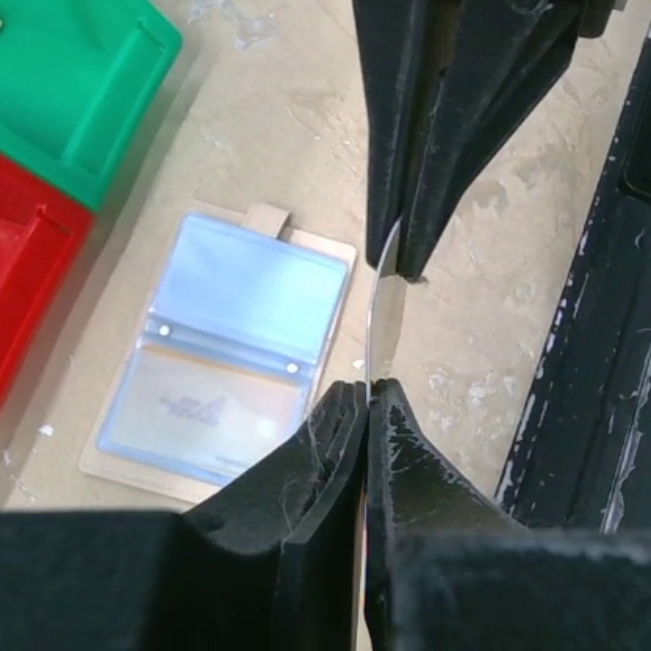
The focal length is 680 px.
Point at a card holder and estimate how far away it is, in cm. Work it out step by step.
Position in the image: (221, 376)
Endpoints: (182, 474), (270, 238)
Size in pixels = √((270 - 182)² + (474 - 238)²) = 252 px
Physical size ≈ 13.2 cm
Distance from the camera = focal length · physical size / size in pixels = 680 · 13.2 / 252 = 35.6 cm
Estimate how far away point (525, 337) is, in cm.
39.9
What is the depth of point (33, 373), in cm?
35.0
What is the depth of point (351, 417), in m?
0.115
